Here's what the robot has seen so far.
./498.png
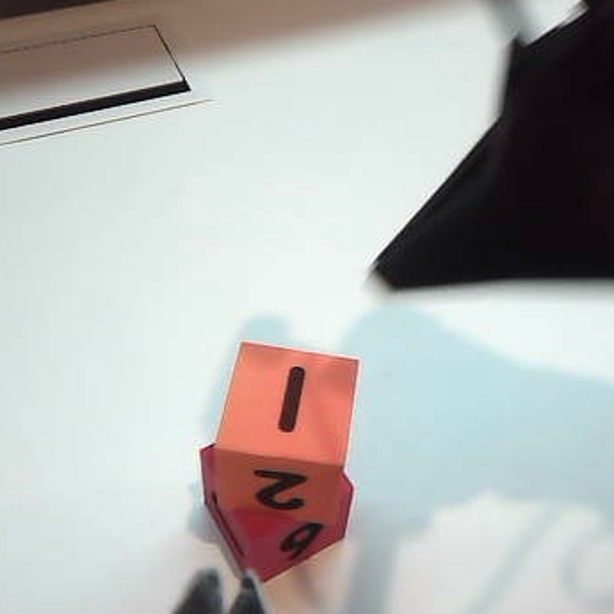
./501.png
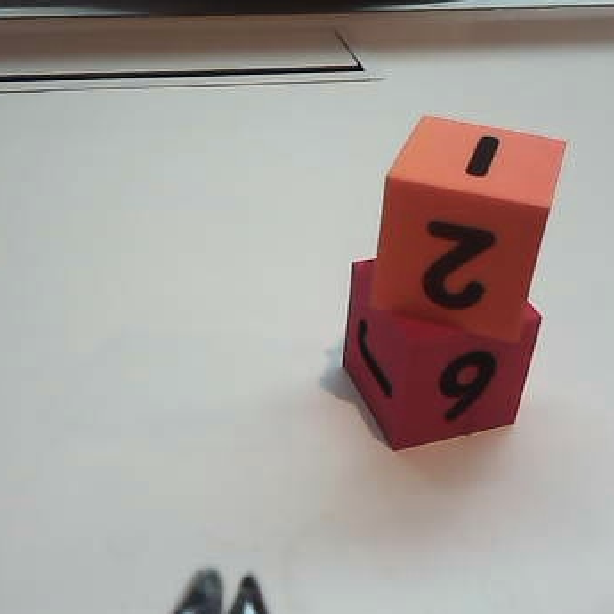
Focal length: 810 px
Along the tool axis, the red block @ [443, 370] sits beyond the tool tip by 163 mm.
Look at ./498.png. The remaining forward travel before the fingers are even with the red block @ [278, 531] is 184 mm.
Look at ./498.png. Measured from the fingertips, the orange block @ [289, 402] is 226 mm away.
